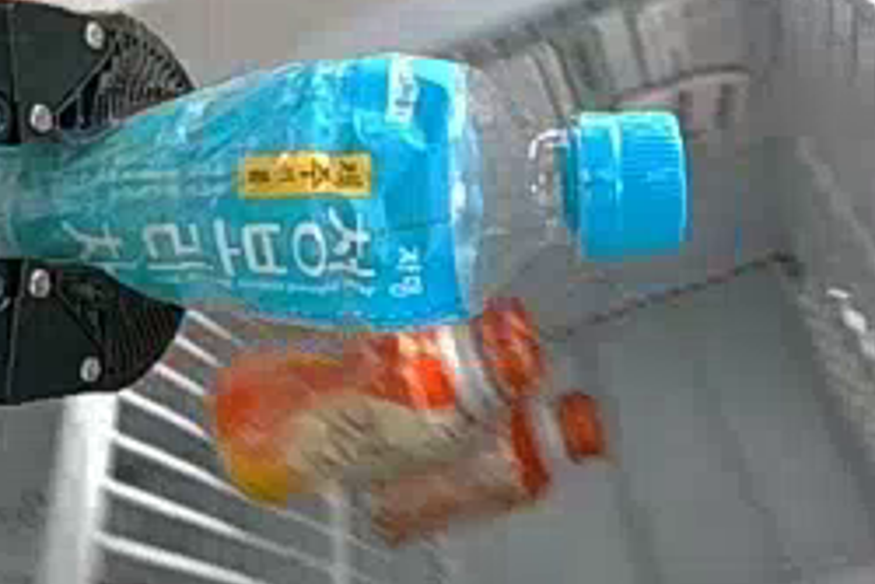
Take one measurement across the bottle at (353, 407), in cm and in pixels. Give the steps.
Real span ≈ 12.7 cm
Edge pixels: (219, 437), (541, 367)
Apparent span = √((541 − 219)² + (437 − 367)²) = 330 px
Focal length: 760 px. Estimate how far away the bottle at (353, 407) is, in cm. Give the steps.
Distance = focal length × real span ÷ apparent span = 760 × 12.7 ÷ 330 = 29.2 cm
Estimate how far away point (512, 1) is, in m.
0.326
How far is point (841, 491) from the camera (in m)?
0.456
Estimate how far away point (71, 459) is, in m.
0.239
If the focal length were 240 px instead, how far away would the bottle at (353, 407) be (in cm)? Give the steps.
Distance = focal length × real span ÷ apparent span = 240 × 12.7 ÷ 330 = 9.2 cm
